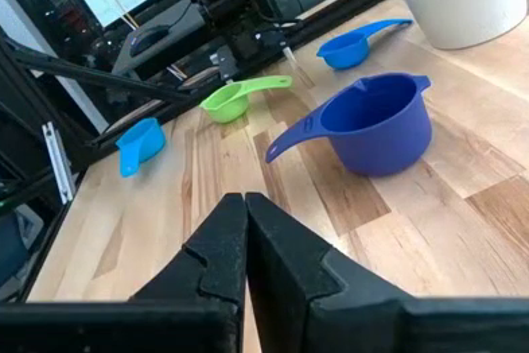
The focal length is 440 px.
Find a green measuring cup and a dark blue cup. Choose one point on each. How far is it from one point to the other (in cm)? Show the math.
Green measuring cup: at (226, 103), depth ≈ 60.7 cm
Dark blue cup: at (361, 135), depth ≈ 33.7 cm
Offset across the image ≈ 10.1 cm
Depth offset = 60.7 - 33.7 = 27.0 cm
Straight-line distance = √(offset across the image² + depth offset²) = √(10.1² + 27.0²) = 28.8 cm
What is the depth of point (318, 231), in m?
0.351
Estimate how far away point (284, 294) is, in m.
0.069
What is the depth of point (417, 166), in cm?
34.9
